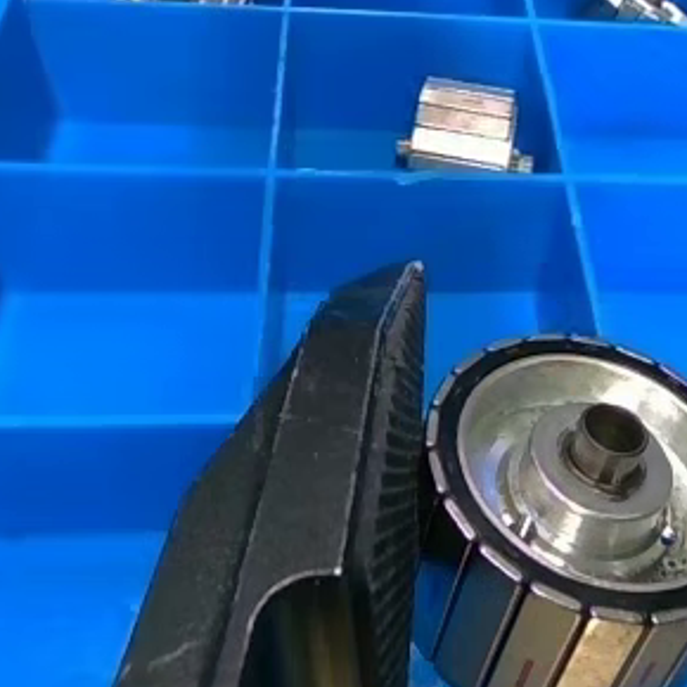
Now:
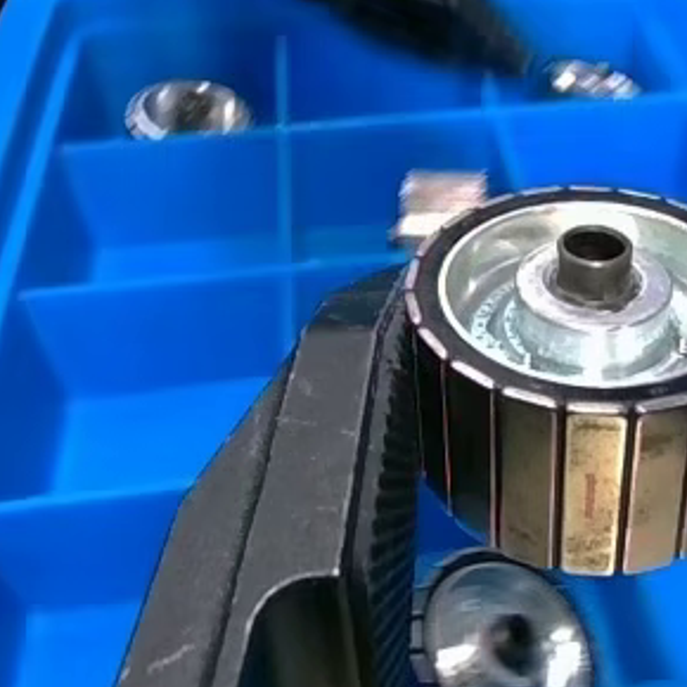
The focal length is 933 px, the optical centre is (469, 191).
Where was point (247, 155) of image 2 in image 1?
[244, 33]
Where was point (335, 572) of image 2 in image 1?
on the gripper
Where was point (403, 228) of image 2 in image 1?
[414, 142]
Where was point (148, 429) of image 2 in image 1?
[90, 338]
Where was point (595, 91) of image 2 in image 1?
[650, 12]
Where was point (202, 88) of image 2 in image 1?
out of view
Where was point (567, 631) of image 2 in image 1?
hidden
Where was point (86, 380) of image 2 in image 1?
[24, 271]
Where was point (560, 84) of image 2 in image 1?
out of view
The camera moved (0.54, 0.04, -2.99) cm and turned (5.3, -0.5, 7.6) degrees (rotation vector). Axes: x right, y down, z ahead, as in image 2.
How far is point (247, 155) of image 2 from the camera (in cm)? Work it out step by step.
In image 1: (244, 33)
Lens distortion: small
Without the rotation = (244, 33) rotated by (-5.3, 0.5, -7.6) degrees = (242, 151)
Shift in x = 242 - 247 = -5 px, too small to triangulate
Depth ~ 22.6 cm
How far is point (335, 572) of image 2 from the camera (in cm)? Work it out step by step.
In image 1: it moves with the camera, so can't triangulate
Depth ~ 5.8 cm
